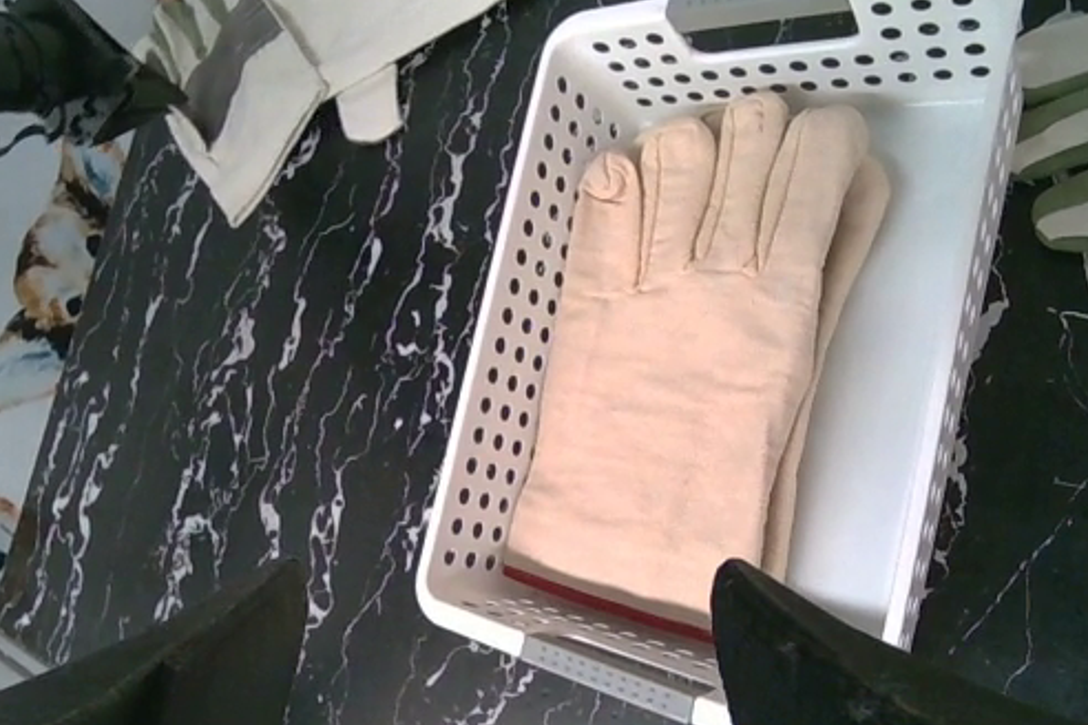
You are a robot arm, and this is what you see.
The side of the image the glove at (686, 319) must move toward to reach the fabric at (867, 197) is the right.
The photo shows the storage basket at (927, 67), relative to the glove at (686, 319), on the right.
In image terms, the vertical direction the fabric at (867, 197) must move to reach the storage basket at (927, 67) is up.
In image terms, the vertical direction the glove at (686, 319) must move to reach the fabric at (867, 197) is up.
